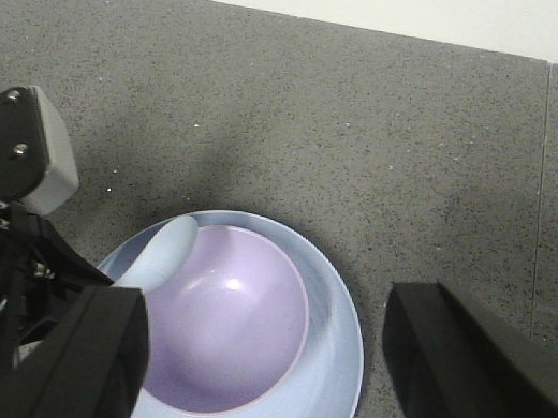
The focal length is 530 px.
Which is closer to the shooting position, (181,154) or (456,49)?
(181,154)

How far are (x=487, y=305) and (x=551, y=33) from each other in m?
0.296

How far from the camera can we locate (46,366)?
3.35 inches

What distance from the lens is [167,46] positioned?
0.593m

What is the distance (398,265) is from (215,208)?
16.8cm

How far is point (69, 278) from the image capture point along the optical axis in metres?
0.287

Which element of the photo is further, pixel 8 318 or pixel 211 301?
pixel 211 301

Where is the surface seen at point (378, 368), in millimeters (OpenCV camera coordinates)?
(74, 119, 407)

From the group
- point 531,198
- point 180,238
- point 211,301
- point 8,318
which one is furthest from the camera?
point 531,198

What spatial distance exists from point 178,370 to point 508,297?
26.3 centimetres

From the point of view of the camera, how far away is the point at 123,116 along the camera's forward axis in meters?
0.541

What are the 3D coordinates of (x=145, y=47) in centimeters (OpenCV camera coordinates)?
(-15.2, -18.4, 59.3)

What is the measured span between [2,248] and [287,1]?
461 mm

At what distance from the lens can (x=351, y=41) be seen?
0.591 m

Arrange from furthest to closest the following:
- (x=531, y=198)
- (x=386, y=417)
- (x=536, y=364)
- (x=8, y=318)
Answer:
(x=531, y=198), (x=386, y=417), (x=8, y=318), (x=536, y=364)

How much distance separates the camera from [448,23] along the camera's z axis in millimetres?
563

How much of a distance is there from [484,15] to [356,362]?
1.244 feet

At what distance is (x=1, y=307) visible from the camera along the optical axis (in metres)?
0.241

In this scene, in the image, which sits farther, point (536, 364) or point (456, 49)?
point (456, 49)

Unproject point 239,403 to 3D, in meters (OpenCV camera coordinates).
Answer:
(-0.025, 0.124, 0.347)

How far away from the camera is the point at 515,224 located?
18.43 inches

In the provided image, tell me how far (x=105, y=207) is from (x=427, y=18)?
386 mm

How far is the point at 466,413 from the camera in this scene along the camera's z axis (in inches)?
3.21
